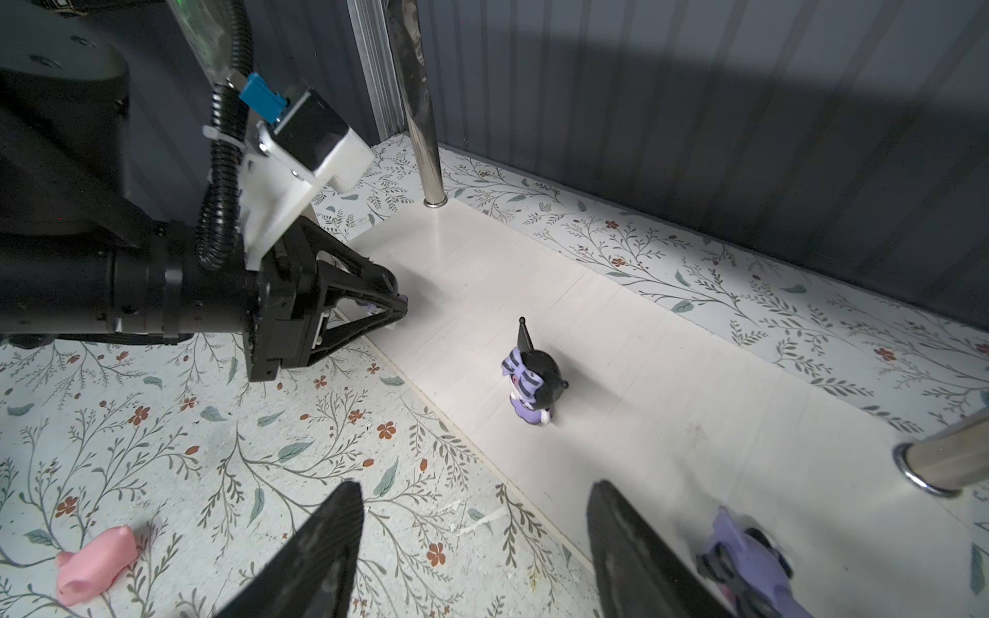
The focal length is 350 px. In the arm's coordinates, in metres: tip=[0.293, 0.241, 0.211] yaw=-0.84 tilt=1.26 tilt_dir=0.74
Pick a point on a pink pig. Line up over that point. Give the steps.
Pink pig: pixel (90, 569)
Spot straight below the gripper: (487, 604)
Error right in the image ≈ -0.280 m
Error up in the image ≈ 0.020 m
Image right, in the arm's axes = (cos(yaw), sin(yaw)) = (cos(-0.84), sin(-0.84)) = (0.667, -0.745)
Image up, in the arm's axes = (-sin(yaw), cos(yaw)) = (0.745, 0.667)
Move = error right × image right + error up × image up = -0.280 × (0.667, -0.745) + 0.020 × (0.745, 0.667) = (-0.172, 0.222) m
Target = tip + move = (0.293, 0.241) + (-0.172, 0.222) = (0.121, 0.463) m
Length of the move = √((-0.172)² + 0.222²) = 0.281 m
Lined up already (within 0.02 m)? 0.281 ≥ 0.02, so no
